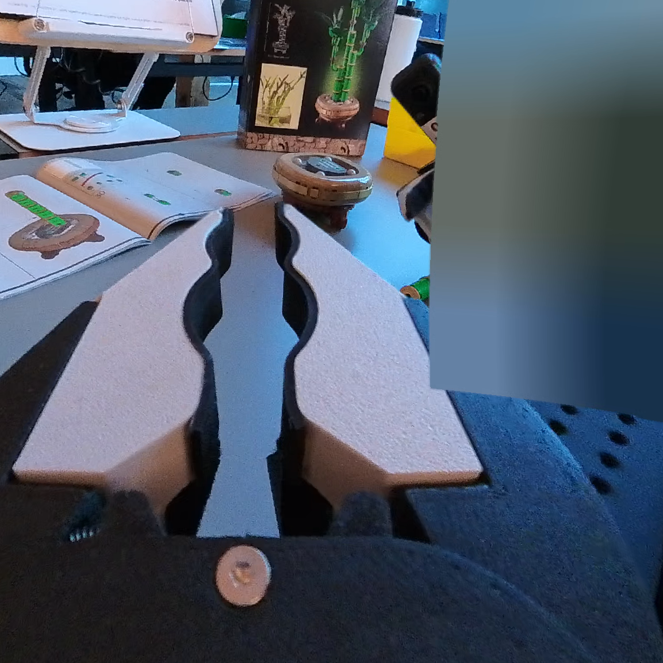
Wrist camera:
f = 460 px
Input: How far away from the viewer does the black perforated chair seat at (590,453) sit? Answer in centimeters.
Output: 26.4
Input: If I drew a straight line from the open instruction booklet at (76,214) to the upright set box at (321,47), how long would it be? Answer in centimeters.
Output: 41.6
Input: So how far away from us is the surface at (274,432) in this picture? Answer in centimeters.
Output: 24.9
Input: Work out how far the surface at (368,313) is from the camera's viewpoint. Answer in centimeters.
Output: 9.5
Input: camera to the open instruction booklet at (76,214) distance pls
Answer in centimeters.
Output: 36.6
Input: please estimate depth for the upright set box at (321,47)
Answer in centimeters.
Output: 58.0
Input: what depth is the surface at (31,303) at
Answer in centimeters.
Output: 27.6
